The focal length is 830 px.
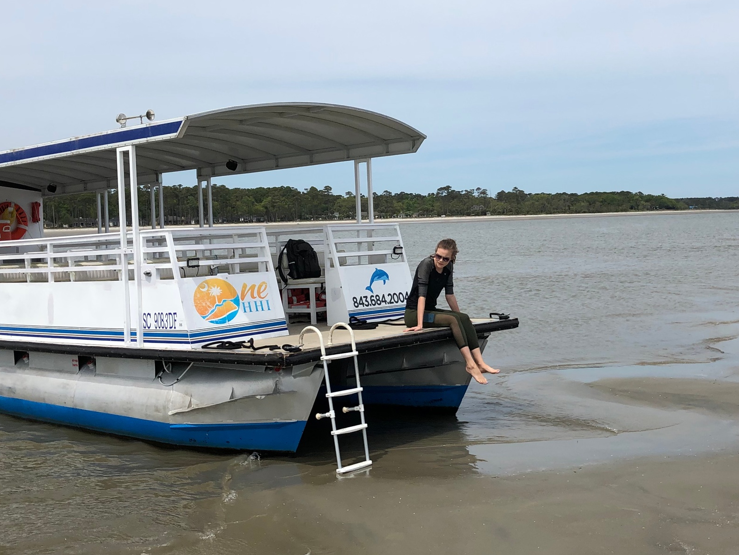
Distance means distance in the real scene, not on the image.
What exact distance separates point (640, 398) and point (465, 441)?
8.86ft

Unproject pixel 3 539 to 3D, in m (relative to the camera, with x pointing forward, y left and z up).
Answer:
(6.66, 2.86, -2.04)

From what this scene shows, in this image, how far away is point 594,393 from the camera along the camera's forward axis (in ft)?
34.7

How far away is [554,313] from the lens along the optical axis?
19623 millimetres

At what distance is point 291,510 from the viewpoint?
6761 millimetres

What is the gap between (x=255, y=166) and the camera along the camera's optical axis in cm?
1158

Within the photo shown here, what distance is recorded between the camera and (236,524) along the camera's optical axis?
6.57 metres

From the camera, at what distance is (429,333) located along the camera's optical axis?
8.52 meters

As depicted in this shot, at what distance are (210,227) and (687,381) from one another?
21.1 feet

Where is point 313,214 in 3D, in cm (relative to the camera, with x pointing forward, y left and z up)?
(2529, 172, 192)

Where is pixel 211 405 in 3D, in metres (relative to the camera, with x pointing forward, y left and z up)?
(8.07, 1.51, -1.22)

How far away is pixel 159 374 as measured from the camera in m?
8.52

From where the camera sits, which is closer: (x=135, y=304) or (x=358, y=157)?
(x=135, y=304)

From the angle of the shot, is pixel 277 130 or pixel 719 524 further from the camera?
pixel 277 130

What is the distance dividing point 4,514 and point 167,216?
469 inches

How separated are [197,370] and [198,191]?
4774 mm

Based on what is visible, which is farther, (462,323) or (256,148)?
(256,148)

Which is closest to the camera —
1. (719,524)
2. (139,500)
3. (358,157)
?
(719,524)

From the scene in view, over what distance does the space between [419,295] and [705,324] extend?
32.3 feet

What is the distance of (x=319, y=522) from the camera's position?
6.44 metres

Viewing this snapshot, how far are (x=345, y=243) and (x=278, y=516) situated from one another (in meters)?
4.01

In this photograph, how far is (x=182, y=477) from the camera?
7872 millimetres

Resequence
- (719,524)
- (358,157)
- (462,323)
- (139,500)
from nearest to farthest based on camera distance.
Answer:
1. (719,524)
2. (139,500)
3. (462,323)
4. (358,157)
